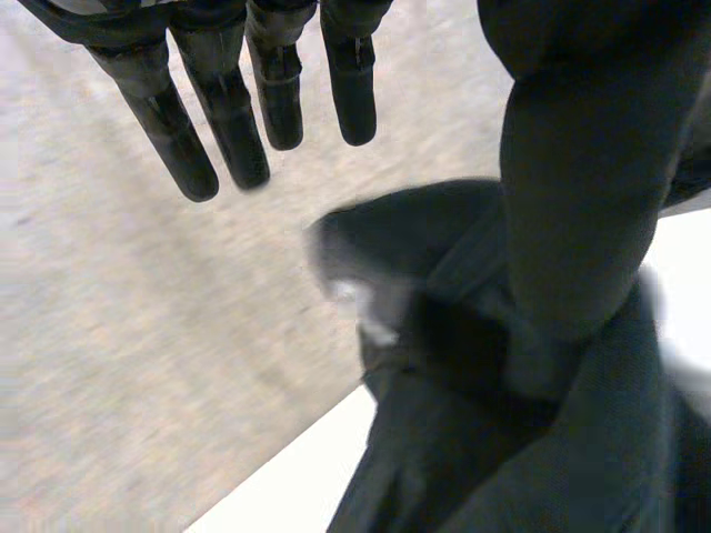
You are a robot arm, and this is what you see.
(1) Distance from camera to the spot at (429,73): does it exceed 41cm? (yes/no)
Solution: yes
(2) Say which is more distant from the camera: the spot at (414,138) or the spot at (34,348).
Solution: the spot at (414,138)
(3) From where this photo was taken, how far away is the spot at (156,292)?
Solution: 64.3cm
